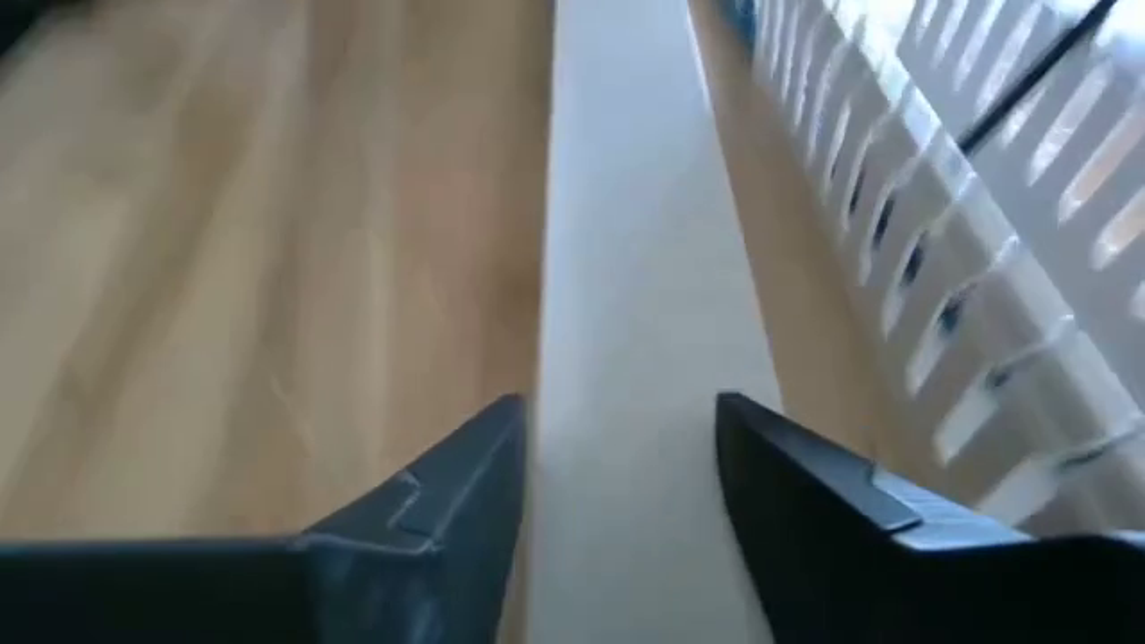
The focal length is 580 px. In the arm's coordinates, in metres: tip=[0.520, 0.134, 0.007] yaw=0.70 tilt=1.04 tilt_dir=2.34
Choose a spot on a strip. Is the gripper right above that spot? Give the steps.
Strip: pixel (637, 285)
Where the gripper would land: (630, 423)
Offset right in the image ~ 0.003 m
Offset up in the image ~ 0.027 m
Image right, in the arm's axes = (cos(yaw), sin(yaw)) = (cos(0.70), sin(0.70)) = (0.765, 0.644)
Image up, in the arm's axes = (-sin(yaw), cos(yaw)) = (-0.644, 0.765)
Move = offset right * image right + offset up * image up = 0.003 * (0.765, 0.644) + 0.027 * (-0.644, 0.765) = (-0.015, 0.023) m
Goal = tip + move = (0.520, 0.134) + (-0.015, 0.023) = (0.505, 0.157) m
Length of the move = sqrt((-0.015)**2 + 0.023**2) = 0.027 m
Lined up (within 0.02 m)? 0.027 >= 0.02, so no
